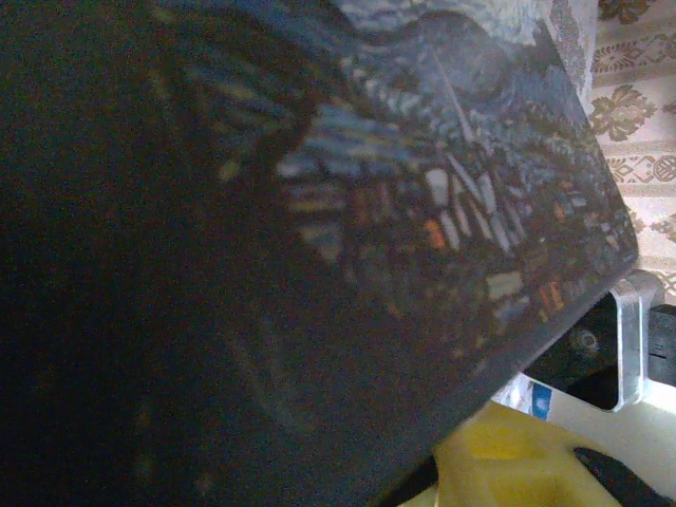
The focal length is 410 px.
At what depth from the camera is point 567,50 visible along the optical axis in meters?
0.412

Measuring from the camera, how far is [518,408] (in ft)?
1.312

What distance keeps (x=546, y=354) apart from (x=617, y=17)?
22.34 inches

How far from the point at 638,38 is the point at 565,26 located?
18.1 cm

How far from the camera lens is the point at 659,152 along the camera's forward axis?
0.495 m

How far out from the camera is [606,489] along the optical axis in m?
0.052

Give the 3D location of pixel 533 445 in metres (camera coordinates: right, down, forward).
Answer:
(0.029, 0.029, 0.061)

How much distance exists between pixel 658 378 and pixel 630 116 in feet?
1.707

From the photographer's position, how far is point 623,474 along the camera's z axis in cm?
5.5

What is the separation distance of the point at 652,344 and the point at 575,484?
8.9 centimetres

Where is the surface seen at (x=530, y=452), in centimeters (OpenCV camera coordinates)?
(2.8, 3.0, 6.1)

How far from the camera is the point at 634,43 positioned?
19.88 inches

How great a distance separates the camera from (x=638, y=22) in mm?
500

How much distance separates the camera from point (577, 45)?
0.433 meters

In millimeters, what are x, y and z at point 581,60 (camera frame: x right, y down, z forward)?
(264, -213, 448)

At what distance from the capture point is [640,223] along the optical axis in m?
0.513
